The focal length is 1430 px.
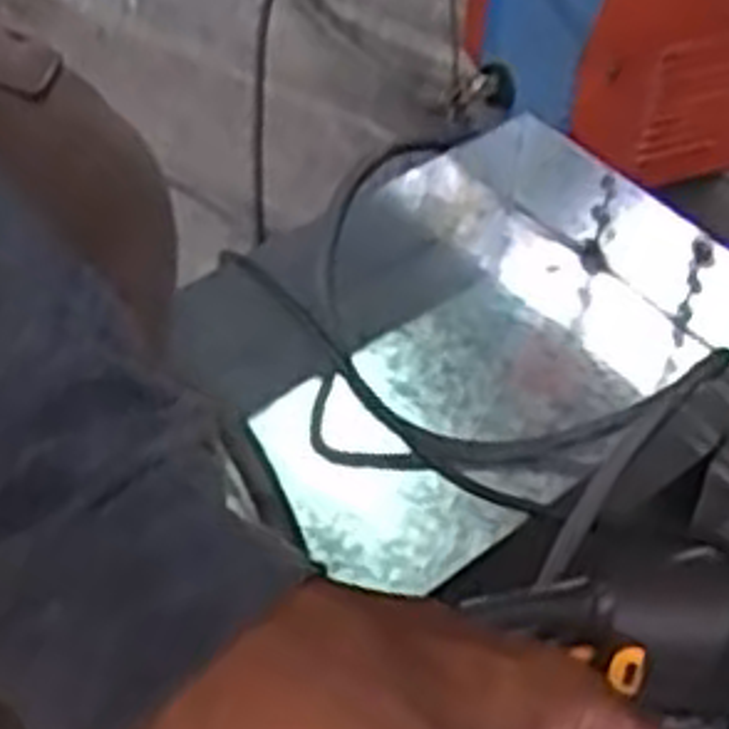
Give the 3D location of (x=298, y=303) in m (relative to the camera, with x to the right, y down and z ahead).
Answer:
(-0.032, -0.030, 0.710)

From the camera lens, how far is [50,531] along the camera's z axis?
10.52 inches

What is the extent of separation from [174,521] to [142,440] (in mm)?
20

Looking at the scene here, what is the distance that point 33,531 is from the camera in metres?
0.267

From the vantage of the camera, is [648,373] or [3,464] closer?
[3,464]

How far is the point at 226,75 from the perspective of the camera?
1.109 m

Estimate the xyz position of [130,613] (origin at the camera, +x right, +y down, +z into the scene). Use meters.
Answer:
(-0.042, 0.045, 0.264)

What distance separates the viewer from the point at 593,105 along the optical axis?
84.8 cm

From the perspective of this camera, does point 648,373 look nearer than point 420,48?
Yes

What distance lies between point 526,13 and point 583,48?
65 mm

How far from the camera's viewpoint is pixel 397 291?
0.854 m

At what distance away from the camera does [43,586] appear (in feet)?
0.879

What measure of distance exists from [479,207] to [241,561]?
63.7 cm

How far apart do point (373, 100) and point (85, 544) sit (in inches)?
32.49

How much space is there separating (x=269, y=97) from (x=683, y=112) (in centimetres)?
36.2

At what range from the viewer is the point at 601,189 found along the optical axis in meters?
0.831

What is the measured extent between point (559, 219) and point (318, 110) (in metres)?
0.289

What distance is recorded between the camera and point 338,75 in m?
1.060

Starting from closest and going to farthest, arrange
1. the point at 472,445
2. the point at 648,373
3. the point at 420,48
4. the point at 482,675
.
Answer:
1. the point at 482,675
2. the point at 472,445
3. the point at 648,373
4. the point at 420,48

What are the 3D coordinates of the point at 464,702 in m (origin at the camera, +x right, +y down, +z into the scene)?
(0.019, 0.062, 0.266)

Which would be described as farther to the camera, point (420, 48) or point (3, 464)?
point (420, 48)

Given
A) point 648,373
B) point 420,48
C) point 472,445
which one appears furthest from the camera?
point 420,48

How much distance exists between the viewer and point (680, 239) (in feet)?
2.616
